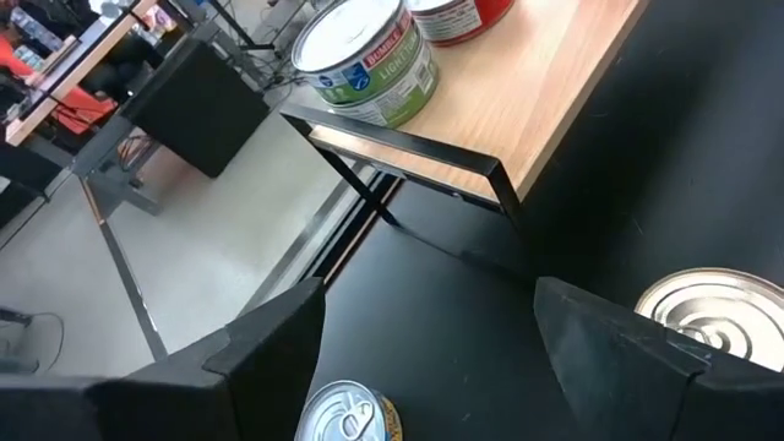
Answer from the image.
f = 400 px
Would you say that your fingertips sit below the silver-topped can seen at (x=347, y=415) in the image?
No.
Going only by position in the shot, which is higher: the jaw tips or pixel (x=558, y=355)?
In the shot, the jaw tips appear higher than pixel (x=558, y=355).
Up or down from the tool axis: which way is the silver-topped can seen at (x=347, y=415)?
It's down.
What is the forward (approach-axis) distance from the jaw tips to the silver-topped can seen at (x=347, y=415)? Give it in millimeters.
The silver-topped can seen at (x=347, y=415): 149 millimeters.
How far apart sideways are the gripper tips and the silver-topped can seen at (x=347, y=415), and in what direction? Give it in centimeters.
4.9 centimeters left or so.
